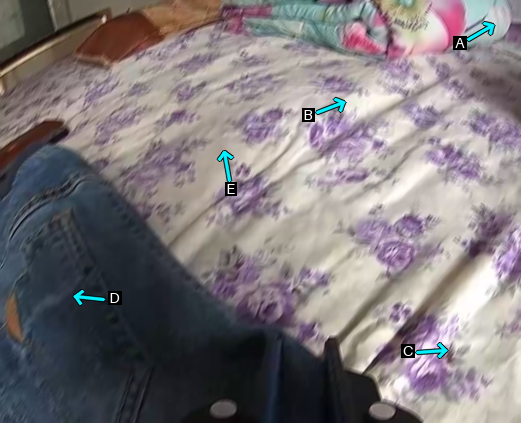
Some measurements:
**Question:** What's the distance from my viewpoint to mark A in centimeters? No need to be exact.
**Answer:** 43 cm

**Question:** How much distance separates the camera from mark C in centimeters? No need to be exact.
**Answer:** 12 cm

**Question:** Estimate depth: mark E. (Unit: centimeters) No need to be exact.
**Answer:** 25 cm

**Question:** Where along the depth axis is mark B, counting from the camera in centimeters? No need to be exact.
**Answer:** 29 cm

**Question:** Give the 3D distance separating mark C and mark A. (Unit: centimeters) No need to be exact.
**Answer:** 62 cm

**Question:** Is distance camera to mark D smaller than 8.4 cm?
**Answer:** no

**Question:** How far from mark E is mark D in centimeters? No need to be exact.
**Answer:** 15 cm

